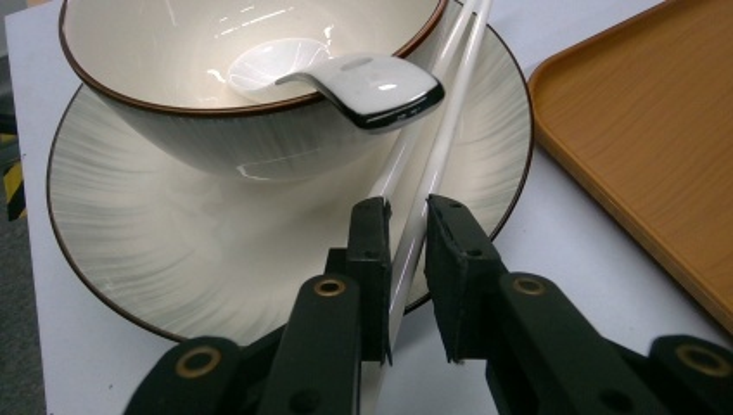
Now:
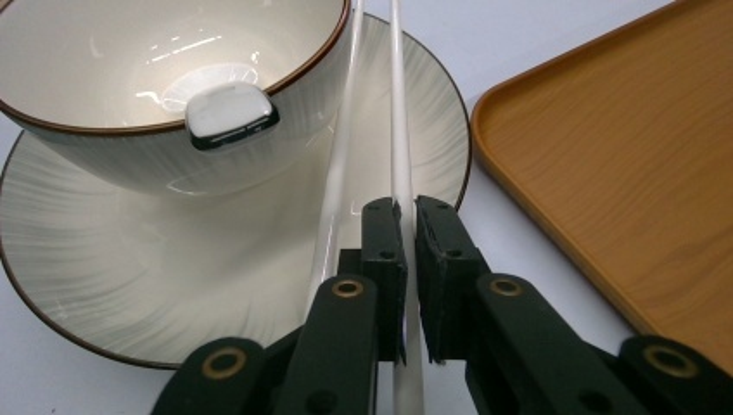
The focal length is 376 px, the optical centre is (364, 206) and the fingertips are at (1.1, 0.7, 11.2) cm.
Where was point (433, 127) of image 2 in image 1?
[489, 98]
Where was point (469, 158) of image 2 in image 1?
[531, 139]
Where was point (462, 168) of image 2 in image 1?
[522, 147]
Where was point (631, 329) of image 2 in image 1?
[709, 318]
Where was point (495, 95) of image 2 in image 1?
[552, 66]
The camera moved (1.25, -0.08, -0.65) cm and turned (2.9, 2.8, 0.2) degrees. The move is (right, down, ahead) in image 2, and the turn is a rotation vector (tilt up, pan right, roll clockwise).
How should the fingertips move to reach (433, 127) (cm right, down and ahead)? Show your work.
Same point in image 1: (489, 98)
Lens distortion: small
Without the rotation = (489, 98) rotated by (-2.9, -2.8, -0.2) degrees = (467, 119)
Shift in x = 467 - 433 = 34 px
Pixels from centre = 467 - 364 = 103 px
Depth = (focal length · move right - pixels from centre · move ahead) / shift = (376 · 1.25 - 103 · (-0.65)) / 34 = (470 - (-66.95)) / 34 = 536.95 / 34 = 15.8 cm
Right of the camera = (x - centre x) · depth / focal length = (433 - 364) · 15.8 / 376 = 2.9 cm
Down from the camera = (y - centre y) · depth / focal length = (127 - 206) · 15.8 / 376 = -3.3 cm
Offset = (right, down, depth) - fingertips = (2.9, -3.3, 15.8) - (1.1, 0.7, 11.2) = (1.8, -4.0, 4.6) cm
Between the fingers? no
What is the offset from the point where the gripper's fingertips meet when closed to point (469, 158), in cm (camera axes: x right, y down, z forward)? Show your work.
Same point in image 1: (531, 139)
Lens distortion: small
Without the rotation = (531, 139) rotated by (-2.9, -2.8, -0.2) degrees = (508, 159)
Shift in x = 508 - 469 = 39 px
Pixels from centre = 508 - 364 = 144 px
Depth = (focal length · move right - pixels from centre · move ahead) / shift = (376 · 1.25 - 144 · (-0.65)) / 39 = (470 - (-93.6)) / 39 = 563.6 / 39 = 14.5 cm
Right of the camera = (x - centre x) · depth / focal length = (469 - 364) · 14.5 / 376 = 4.0 cm
Down from the camera = (y - centre y) · depth / focal length = (158 - 206) · 14.5 / 376 = -1.9 cm
Offset = (right, down, depth) - fingertips = (4.0, -1.9, 14.5) - (1.1, 0.7, 11.2) = (2.9, -2.6, 3.3) cm
Between the fingers? no
